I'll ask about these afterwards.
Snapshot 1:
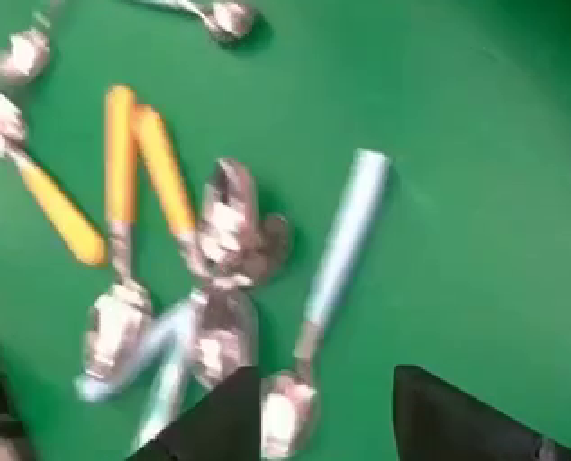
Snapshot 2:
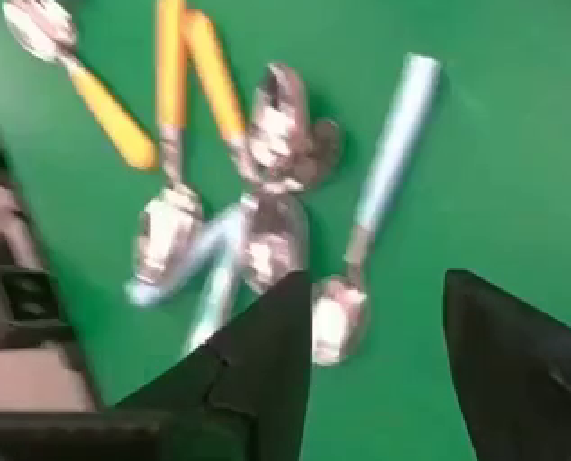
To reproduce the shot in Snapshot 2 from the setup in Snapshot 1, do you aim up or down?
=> down
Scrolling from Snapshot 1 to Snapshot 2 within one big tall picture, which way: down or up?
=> down
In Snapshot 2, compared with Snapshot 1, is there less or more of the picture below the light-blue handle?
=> more
